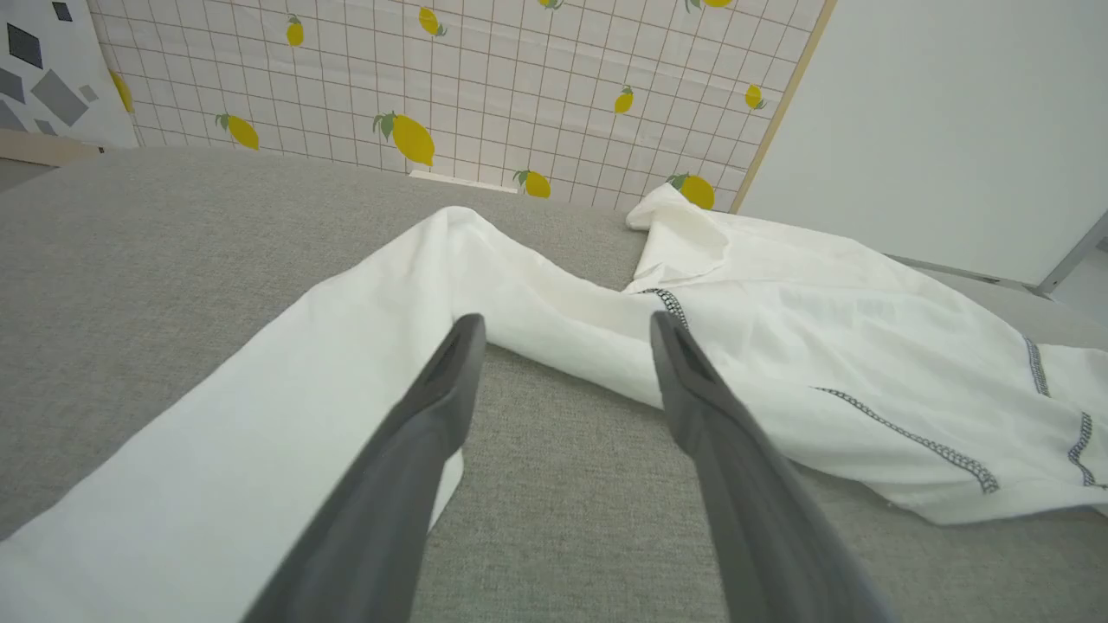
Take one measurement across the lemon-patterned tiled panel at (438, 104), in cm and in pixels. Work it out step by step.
True size ≈ 124.7 cm
Endpoints: (134, 104), (779, 104)
Size in the image = 779 − 134 = 645 px
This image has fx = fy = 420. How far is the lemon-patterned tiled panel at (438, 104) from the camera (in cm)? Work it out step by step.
Depth = focal length × true size ÷ size in the image = 420 × 124.7 ÷ 645 = 81.2 cm
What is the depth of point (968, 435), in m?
0.201
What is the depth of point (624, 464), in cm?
17.5
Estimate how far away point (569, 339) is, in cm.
20.1
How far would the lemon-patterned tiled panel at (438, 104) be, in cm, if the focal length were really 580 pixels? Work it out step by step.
Depth = focal length × true size ÷ size in the image = 580 × 124.7 ÷ 645 = 112.1 cm
